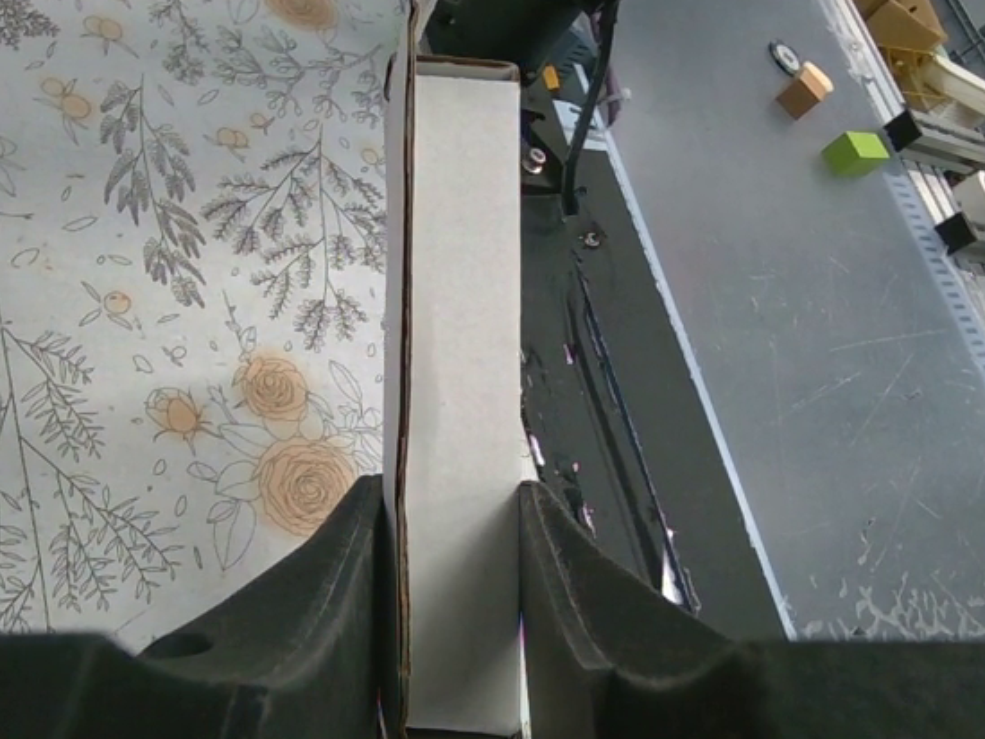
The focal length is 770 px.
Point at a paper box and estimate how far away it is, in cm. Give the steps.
Position in the image: (453, 469)
Opposite edges: (386, 373), (519, 373)
Size in the image = 519 - 386 = 133 px
Real size ~ 2.4 cm
Depth = focal length * real size / size in the image = 770 * 2.4 / 133 = 13.9 cm
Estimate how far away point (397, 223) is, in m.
0.140
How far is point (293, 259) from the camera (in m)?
0.331
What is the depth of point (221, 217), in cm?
32.2
